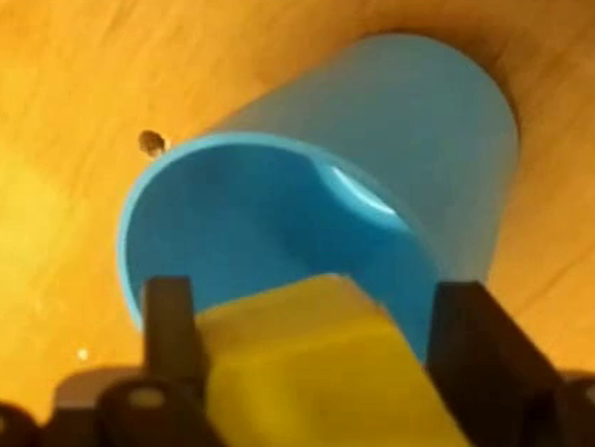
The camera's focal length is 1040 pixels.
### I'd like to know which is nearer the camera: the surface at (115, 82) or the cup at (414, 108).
The cup at (414, 108) is closer.

